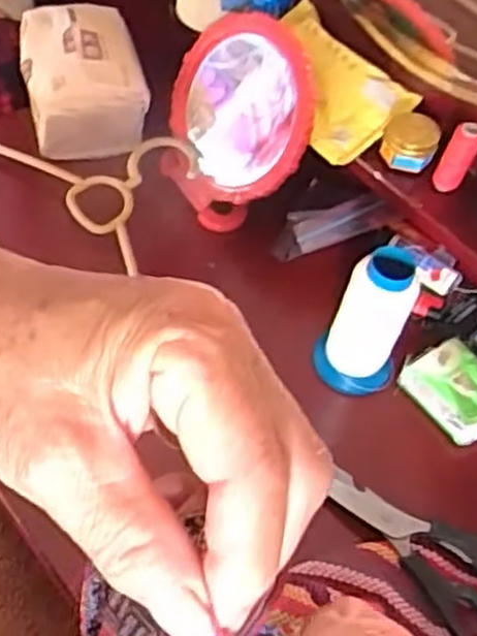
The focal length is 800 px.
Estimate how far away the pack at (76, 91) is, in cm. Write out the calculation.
Endpoints: (82, 3), (82, 160)
Physical size ≈ 14.4 cm
Apparent size = 160 - 3 = 157 px
Depth = focal length · physical size / apparent size = 800 · 14.4 / 157 = 73.4 cm
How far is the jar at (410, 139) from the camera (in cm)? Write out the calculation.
Endpoints: (418, 112), (401, 171)
Physical size ≈ 4.6 cm
Apparent size = √((418 - 401)² + (171 - 112)²) = 61 px
Depth = focal length · physical size / apparent size = 800 · 4.6 / 61 = 60.3 cm
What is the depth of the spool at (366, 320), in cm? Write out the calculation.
Endpoints: (393, 246), (341, 393)
Physical size ≈ 11.3 cm
Apparent size = √((393 - 341)² + (393 - 246)²) = 156 px
Depth = focal length · physical size / apparent size = 800 · 11.3 / 156 = 57.9 cm
